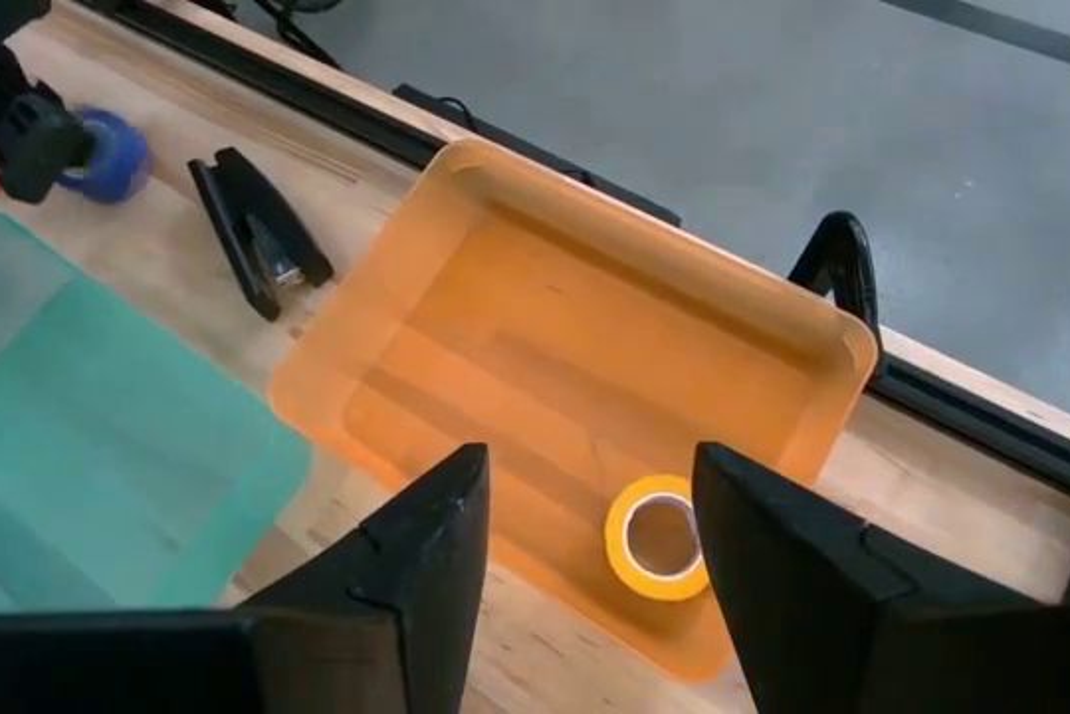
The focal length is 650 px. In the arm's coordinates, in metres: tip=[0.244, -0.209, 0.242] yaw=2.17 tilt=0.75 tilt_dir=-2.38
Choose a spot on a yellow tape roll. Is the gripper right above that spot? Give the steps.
Yellow tape roll: pixel (658, 536)
Going straight down, the gripper lands at: (627, 564)
Error right in the image ≈ 0.017 m
Error up in the image ≈ 0.015 m
Image right, in the arm's axes = (cos(yaw), sin(yaw)) = (cos(2.17), sin(2.17)) = (-0.564, 0.826)
Image up, in the arm's axes = (-sin(yaw), cos(yaw)) = (-0.826, -0.564)
Move = error right × image right + error up × image up = 0.017 × (-0.564, 0.826) + 0.015 × (-0.826, -0.564) = (-0.022, 0.006) m
Goal = tip + move = (0.244, -0.209) + (-0.022, 0.006) = (0.222, -0.203) m
Distance to move = √((-0.022)² + 0.006²) = 0.023 m
Lined up (within 0.02 m)? 0.023 ≥ 0.02, so no
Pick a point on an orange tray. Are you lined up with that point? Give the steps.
Orange tray: pixel (763, 340)
Going straight down, the gripper lands at: (627, 564)
Error right in the image ≈ 0.082 m
Error up in the image ≈ 0.124 m
Image right, in the arm's axes = (cos(yaw), sin(yaw)) = (cos(2.17), sin(2.17)) = (-0.564, 0.826)
Image up, in the arm's axes = (-sin(yaw), cos(yaw)) = (-0.826, -0.564)
Move = error right × image right + error up × image up = 0.082 × (-0.564, 0.826) + 0.124 × (-0.826, -0.564) = (-0.149, -0.002) m
Goal = tip + move = (0.244, -0.209) + (-0.149, -0.002) = (0.095, -0.211) m
Distance to move = √((-0.149)² + (-0.002)²) = 0.149 m
Lined up (within 0.02 m)? 0.149 ≥ 0.02, so no
